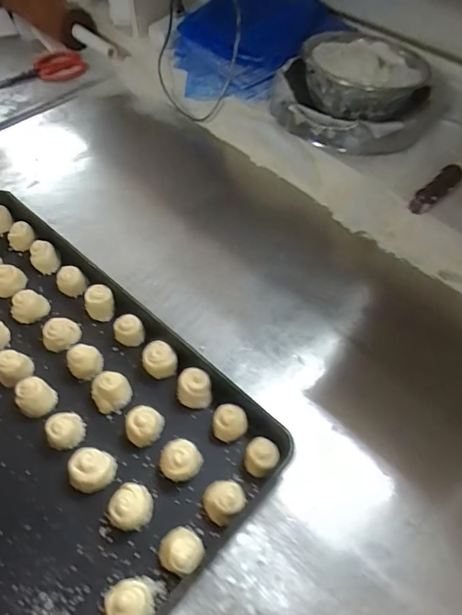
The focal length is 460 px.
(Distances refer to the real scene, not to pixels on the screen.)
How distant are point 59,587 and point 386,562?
0.33m

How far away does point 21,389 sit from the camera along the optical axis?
1.759 feet

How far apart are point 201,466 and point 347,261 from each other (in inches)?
14.86

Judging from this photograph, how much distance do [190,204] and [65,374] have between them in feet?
1.17

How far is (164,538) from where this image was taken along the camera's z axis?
47.1cm

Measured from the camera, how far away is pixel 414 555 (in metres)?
0.48

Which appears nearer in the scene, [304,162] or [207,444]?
[207,444]

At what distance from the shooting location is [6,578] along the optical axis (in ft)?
1.51

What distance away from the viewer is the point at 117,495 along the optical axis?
0.47m

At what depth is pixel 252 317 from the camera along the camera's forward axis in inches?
25.20

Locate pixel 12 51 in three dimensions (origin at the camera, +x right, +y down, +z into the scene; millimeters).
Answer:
(-494, -578, 1037)

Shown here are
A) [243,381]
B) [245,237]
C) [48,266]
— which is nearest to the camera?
[243,381]

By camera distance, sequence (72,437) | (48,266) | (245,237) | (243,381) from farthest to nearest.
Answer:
1. (245,237)
2. (48,266)
3. (243,381)
4. (72,437)

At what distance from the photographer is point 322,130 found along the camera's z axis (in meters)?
0.68

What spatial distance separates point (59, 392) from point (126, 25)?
77.3 cm

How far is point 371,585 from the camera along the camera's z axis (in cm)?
46.0

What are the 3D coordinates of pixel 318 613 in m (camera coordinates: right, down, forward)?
(0.085, 0.299, 0.447)

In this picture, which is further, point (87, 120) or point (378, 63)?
point (87, 120)

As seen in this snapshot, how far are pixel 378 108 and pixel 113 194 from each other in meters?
0.44

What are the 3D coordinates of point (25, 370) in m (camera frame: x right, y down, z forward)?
(-0.253, 0.078, 0.566)

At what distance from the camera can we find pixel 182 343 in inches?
22.68

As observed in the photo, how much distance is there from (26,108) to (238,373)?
66.5cm
